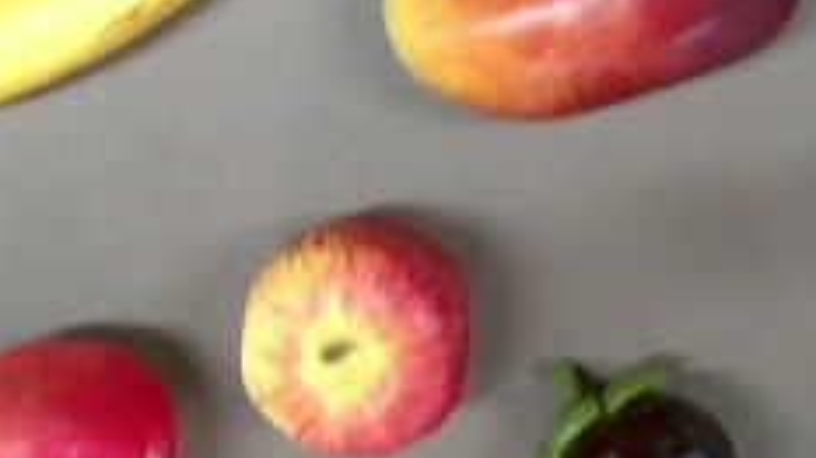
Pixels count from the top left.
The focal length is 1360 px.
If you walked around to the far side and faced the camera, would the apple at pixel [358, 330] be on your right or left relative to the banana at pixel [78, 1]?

Left

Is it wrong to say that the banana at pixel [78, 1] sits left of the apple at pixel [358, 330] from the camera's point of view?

No

